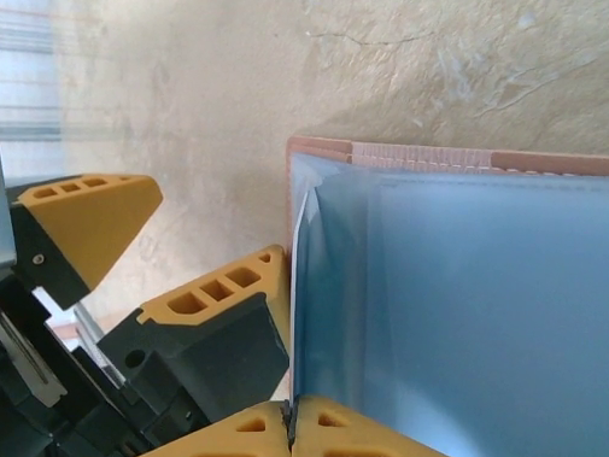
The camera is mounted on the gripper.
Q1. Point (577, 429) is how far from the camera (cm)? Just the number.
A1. 10.2

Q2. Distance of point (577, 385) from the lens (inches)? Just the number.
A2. 4.0

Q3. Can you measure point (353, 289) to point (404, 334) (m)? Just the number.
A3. 0.023

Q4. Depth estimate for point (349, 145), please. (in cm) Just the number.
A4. 15.3

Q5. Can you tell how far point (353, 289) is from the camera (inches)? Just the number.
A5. 5.9

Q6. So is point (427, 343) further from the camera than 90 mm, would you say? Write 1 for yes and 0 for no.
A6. 1

